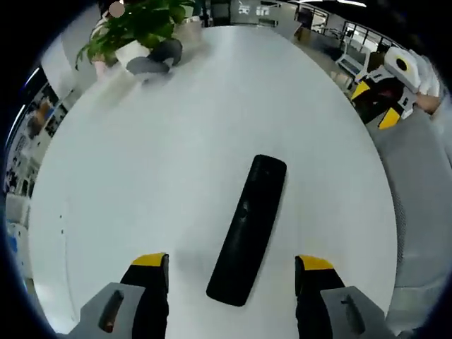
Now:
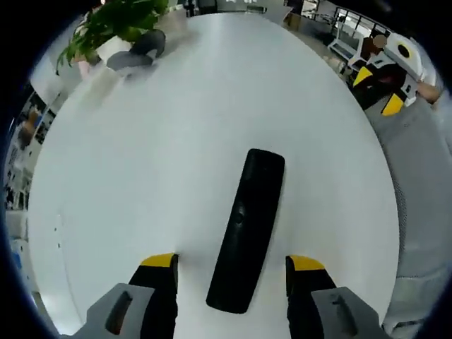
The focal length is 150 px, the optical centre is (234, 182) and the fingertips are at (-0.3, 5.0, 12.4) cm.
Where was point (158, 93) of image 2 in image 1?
[174, 100]
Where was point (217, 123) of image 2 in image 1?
[226, 130]
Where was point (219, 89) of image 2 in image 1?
[230, 99]
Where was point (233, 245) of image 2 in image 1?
[236, 240]
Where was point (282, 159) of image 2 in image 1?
[284, 165]
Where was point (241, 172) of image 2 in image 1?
[248, 174]
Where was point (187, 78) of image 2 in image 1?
[201, 88]
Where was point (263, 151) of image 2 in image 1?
[269, 157]
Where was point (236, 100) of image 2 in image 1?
[245, 111]
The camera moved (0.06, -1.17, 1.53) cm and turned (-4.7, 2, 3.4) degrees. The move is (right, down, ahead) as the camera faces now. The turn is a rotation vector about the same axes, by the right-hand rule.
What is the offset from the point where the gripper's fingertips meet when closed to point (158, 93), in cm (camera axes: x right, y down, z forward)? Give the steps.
Match in image 1: (174, 100)
Lens distortion: too large to triangulate
Estimated depth ≈ 18.4 cm
Right of the camera ≈ -12.0 cm
Down from the camera ≈ -14.2 cm
From the fingertips = (right, down, depth) - fingertips = (-12.0, -14.2, 18.4) - (-0.3, 5.0, 12.4) = (-11.7, -19.2, 6.0) cm
Would closing now pinch that exact spot? no
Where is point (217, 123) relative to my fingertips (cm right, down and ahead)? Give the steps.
Match in image 1: (226, 130)
Lens distortion: small
Without the rotation = (226, 130) rotated by (4.7, -2, -3.4) degrees = (217, 116)
Parallax in y = 116 - 123 = -7 px, too small to triangulate
Estimated depth ≈ 16.1 cm
Right of the camera ≈ -1.9 cm
Down from the camera ≈ -6.8 cm
From the fingertips = (right, down, depth) - fingertips = (-1.9, -6.8, 16.1) - (-0.3, 5.0, 12.4) = (-1.6, -11.8, 3.7) cm
Would closing now pinch that exact spot? no
